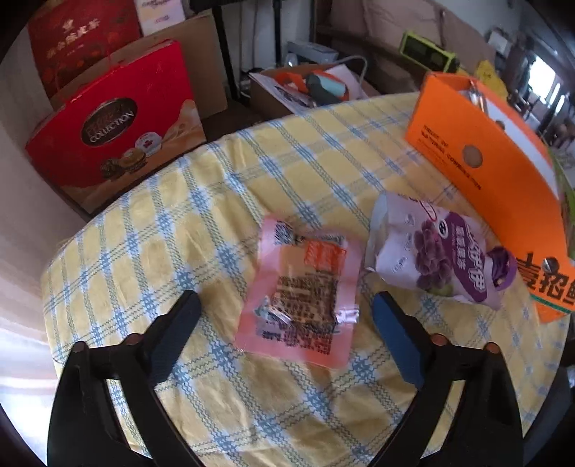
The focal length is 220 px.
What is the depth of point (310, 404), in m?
0.086
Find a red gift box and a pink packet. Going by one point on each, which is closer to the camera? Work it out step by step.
Red gift box: at (132, 120), depth ~ 28.3 cm
Pink packet: at (300, 313), depth ~ 10.4 cm
Compare the depths: 10.4 < 28.3
Closer to the camera: pink packet
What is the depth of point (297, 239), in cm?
11.6
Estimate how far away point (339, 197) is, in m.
0.144
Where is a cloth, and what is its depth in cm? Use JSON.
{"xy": [186, 229], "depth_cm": 13.1}
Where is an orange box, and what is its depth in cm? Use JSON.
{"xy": [468, 146], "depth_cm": 11.8}
